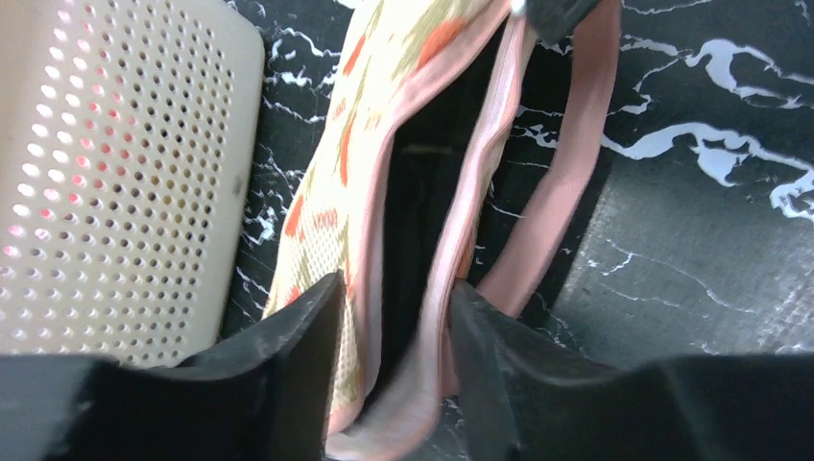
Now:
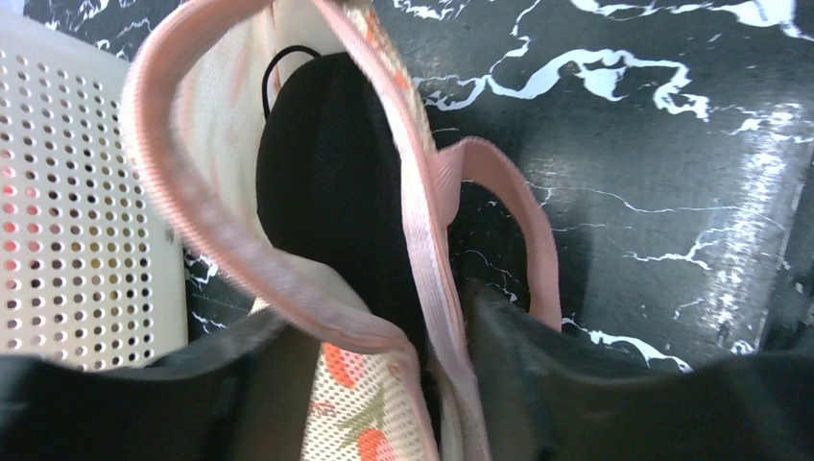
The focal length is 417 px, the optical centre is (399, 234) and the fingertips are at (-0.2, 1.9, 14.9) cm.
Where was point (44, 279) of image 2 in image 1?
[122, 204]
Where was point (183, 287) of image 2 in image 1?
[236, 242]
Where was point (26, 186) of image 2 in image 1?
[128, 114]
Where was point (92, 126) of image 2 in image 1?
[196, 70]
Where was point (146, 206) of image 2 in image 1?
[223, 156]
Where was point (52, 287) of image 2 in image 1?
[126, 213]
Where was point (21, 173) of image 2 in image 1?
[127, 101]
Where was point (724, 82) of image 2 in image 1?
out of view
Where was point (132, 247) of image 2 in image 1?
[202, 192]
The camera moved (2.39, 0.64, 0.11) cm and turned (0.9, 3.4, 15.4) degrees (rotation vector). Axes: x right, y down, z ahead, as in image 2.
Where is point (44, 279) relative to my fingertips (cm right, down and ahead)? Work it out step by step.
Same point in image 1: (122, 204)
Lens distortion: small
With the camera's turn undone = (122, 204) rotated by (-0.9, -3.4, -15.4) degrees = (88, 291)
Shift in x = 88 - 44 = 44 px
Pixels from centre = 88 - 399 = -311 px
Depth = (focal length × move right - pixels from centre × move ahead) / shift = (417 × 2.39 - (-311) × 0.11) / 44 = (996.63 - (-34.21)) / 44 = 1030.84 / 44 = 23.4 cm
Right of the camera ≈ -20.3 cm
Down from the camera ≈ 2.6 cm
Offset = (right, down, depth) - fingertips = (-20.3, 2.6, 23.4) - (-0.2, 1.9, 14.9) = (-20.1, 0.7, 8.5) cm
Between the fingers? no
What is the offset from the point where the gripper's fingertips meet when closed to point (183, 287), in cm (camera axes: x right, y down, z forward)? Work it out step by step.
Same point in image 1: (236, 242)
Lens distortion: small
With the camera's turn undone = (236, 242) rotated by (-0.9, -3.4, -15.4) degrees = (216, 296)
Shift in x = 216 - 183 = 33 px
Pixels from centre = 216 - 399 = -183 px
Depth = (focal length × move right - pixels from centre × move ahead) / shift = (417 × 2.39 - (-183) × 0.11) / 33 = (996.63 - (-20.13)) / 33 = 1016.76 / 33 = 30.8 cm
Right of the camera = (x - centre x) × depth / focal length = (183 - 399) × 30.8 / 417 = -16.0 cm
Down from the camera = (y - centre y) × depth / focal length = (287 - 234) × 30.8 / 417 = 3.9 cm
Offset = (right, down, depth) - fingertips = (-16.0, 3.9, 30.8) - (-0.2, 1.9, 14.9) = (-15.8, 2.0, 15.9) cm
Between the fingers? no
